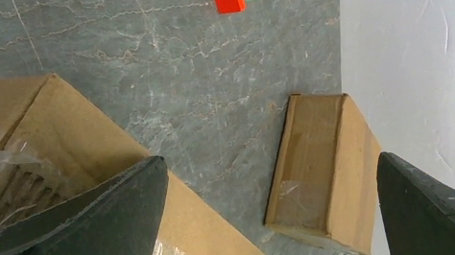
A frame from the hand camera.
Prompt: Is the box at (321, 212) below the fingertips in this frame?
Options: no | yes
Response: yes

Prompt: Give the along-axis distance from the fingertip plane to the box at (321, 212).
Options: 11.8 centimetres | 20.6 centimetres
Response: 11.8 centimetres

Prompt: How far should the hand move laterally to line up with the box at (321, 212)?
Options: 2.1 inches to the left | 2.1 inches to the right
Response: 2.1 inches to the right

